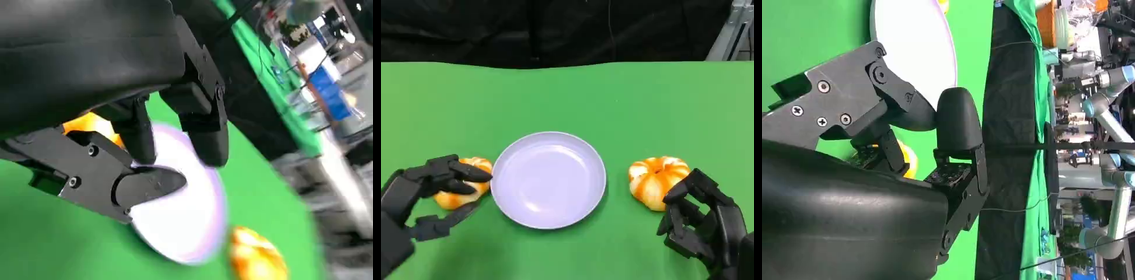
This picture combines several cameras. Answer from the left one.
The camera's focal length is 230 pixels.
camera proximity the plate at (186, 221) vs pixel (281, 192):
The plate at (186, 221)
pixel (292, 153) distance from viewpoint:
1010 mm
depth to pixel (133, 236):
260 mm
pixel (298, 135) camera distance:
945 mm
